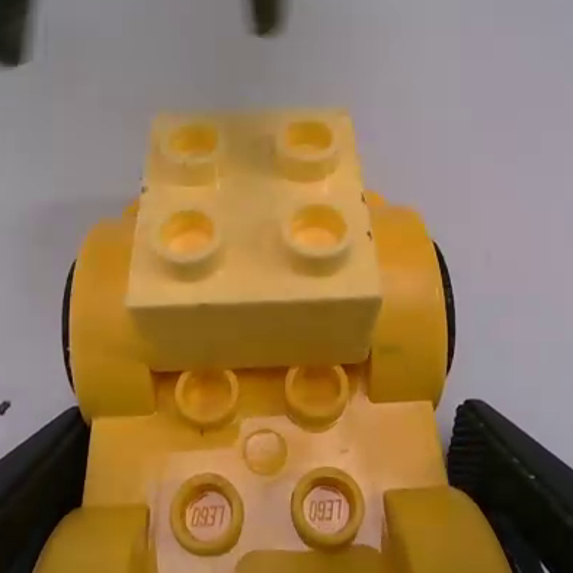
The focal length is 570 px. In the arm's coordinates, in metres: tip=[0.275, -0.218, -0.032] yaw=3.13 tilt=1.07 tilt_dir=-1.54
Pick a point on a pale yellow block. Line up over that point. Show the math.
Pale yellow block: at (255, 333)
Where the gripper would land: (277, 435)
Gap right in the picture: about -0.001 m
Gap up in the picture: about 0.006 m
Picture right, in the arm's axes = (cos(yaw), sin(yaw)) = (cos(3.13), sin(3.13)) = (-1.000, 0.012)
Picture up, in the arm's axes = (-sin(yaw), cos(yaw)) = (-0.012, -1.000)
Move = gap right * picture right + gap up * picture up = -0.001 * (-1.000, 0.012) + 0.006 * (-0.012, -1.000) = (0.001, -0.006) m
Target = tip + move = (0.275, -0.218) + (0.001, -0.006) = (0.276, -0.224) m
Distance to move = sqrt(0.001^2 + (-0.006)^2) = 0.006 m
Lined up to begin with (within 0.02 m)? 0.006 < 0.02, so yes
